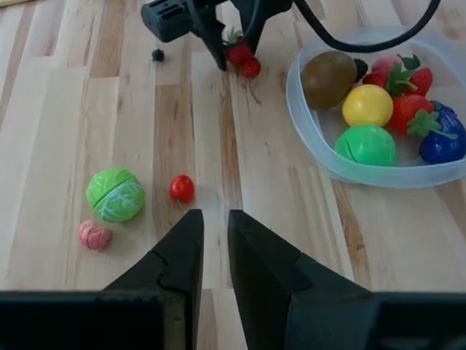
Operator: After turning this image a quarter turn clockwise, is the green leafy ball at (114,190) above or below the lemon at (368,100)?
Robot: above
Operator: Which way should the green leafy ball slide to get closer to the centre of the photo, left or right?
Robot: right
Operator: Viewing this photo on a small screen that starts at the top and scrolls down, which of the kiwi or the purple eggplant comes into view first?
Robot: the kiwi
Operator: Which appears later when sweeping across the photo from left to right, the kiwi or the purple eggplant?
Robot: the purple eggplant
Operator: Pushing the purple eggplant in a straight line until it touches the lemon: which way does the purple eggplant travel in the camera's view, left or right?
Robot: left
